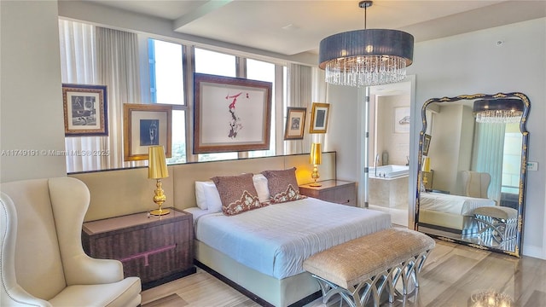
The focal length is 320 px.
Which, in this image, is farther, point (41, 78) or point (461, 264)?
point (461, 264)

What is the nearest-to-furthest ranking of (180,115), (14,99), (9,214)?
(9,214)
(14,99)
(180,115)

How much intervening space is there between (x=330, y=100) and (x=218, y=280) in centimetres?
375

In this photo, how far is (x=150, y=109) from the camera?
3.60 m

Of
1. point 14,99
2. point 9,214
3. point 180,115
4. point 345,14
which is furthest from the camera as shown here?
point 180,115

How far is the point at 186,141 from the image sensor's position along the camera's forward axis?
410 centimetres

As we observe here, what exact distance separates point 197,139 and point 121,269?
6.81 feet

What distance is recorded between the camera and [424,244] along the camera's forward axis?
300cm

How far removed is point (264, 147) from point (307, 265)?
2492 mm

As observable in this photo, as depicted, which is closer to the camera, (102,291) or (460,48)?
(102,291)

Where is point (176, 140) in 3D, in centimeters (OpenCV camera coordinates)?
(-123, -17, 404)

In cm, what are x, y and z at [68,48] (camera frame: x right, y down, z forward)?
(-205, -106, 320)

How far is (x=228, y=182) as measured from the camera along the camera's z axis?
12.2 feet

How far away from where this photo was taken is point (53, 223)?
228 cm

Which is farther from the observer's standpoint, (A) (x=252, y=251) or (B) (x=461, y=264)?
(B) (x=461, y=264)

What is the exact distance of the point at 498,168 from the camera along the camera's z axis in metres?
4.04

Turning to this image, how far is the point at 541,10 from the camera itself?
3412mm

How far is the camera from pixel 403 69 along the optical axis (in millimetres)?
2846

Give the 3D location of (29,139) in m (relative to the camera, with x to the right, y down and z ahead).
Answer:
(-1.79, -0.10, 2.34)

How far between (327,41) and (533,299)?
2902 mm

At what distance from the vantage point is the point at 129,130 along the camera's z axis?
3.47 metres

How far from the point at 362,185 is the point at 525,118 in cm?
251

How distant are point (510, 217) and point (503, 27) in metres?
2.35
